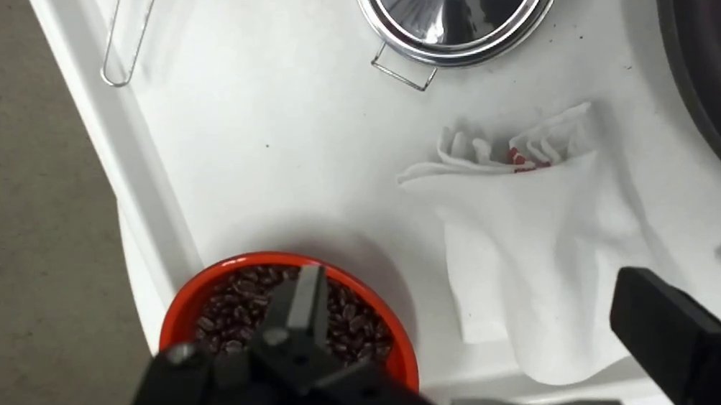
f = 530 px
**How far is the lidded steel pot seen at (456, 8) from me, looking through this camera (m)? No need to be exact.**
0.28 m

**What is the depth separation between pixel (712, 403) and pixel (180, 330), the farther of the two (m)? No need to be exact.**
0.26 m

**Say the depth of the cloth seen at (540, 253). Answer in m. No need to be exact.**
0.30 m

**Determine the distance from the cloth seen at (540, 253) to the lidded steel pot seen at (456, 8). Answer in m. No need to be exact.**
0.14 m

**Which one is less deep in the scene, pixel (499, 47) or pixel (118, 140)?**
pixel (499, 47)

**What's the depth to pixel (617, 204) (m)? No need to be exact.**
0.32 m

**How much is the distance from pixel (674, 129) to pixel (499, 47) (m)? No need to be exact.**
0.12 m

